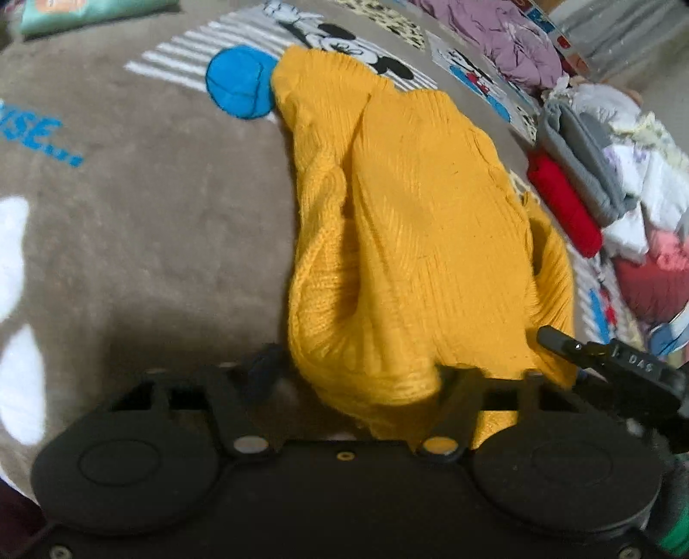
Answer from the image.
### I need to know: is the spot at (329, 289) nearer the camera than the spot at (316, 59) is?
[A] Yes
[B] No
[A] Yes

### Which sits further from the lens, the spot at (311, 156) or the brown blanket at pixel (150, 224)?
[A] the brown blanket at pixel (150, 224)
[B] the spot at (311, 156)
[B] the spot at (311, 156)

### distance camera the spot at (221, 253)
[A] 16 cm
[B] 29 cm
[A] 16 cm

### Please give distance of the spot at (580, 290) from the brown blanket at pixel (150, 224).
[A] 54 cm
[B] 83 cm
[A] 54 cm

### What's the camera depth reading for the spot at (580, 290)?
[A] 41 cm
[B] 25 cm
[A] 41 cm

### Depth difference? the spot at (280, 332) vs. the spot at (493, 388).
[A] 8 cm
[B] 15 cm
[A] 8 cm

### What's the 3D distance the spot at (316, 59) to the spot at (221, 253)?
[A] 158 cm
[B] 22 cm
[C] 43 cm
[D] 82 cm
[B] 22 cm

